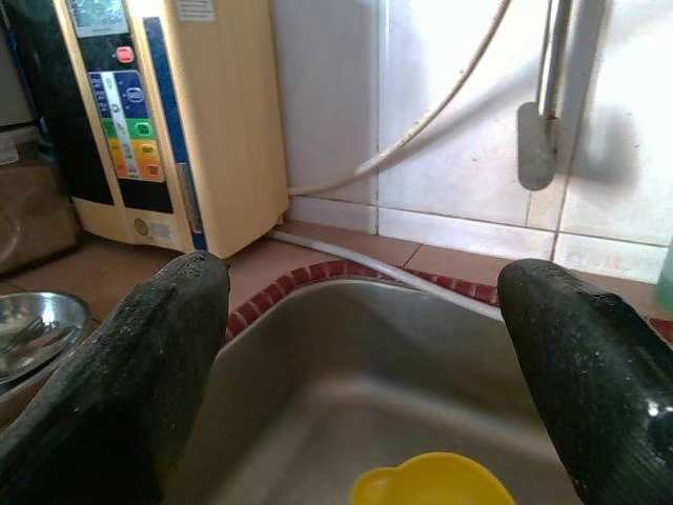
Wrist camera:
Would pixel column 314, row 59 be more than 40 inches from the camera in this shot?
No
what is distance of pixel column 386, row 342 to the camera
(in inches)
Approximately 17.6 inches.
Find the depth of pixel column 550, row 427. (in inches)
Pixel column 550, row 427 sits about 3.1 inches away.
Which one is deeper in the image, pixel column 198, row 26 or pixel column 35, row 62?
Pixel column 35, row 62, it's more distant.
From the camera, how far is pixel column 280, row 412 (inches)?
Looks like 17.3 inches.
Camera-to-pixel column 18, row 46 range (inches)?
Pixel column 18, row 46 sits about 17.0 inches away.
